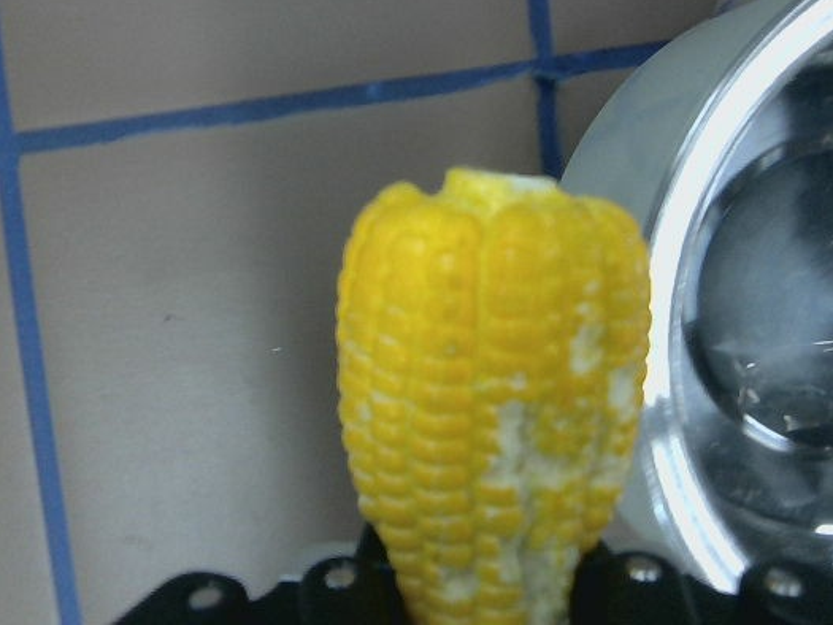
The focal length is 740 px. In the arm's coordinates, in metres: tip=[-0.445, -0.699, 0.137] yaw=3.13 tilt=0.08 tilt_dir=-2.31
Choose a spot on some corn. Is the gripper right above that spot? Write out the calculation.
Corn: at (494, 316)
Where the gripper would land: (423, 369)
Offset right in the image ~ -0.002 m
Offset up in the image ~ 0.051 m
Image right, in the arm's axes = (cos(yaw), sin(yaw)) = (cos(3.13), sin(3.13)) = (-1.000, 0.012)
Image up, in the arm's axes = (-sin(yaw), cos(yaw)) = (-0.012, -1.000)
Move = offset right * image right + offset up * image up = -0.002 * (-1.000, 0.012) + 0.051 * (-0.012, -1.000) = (0.001, -0.051) m
Target = tip + move = (-0.445, -0.699) + (0.001, -0.051) = (-0.444, -0.750) m
Length of the move = sqrt(0.001**2 + (-0.051)**2) = 0.051 m
Lined up (within 0.02 m)? 0.051 >= 0.02, so no
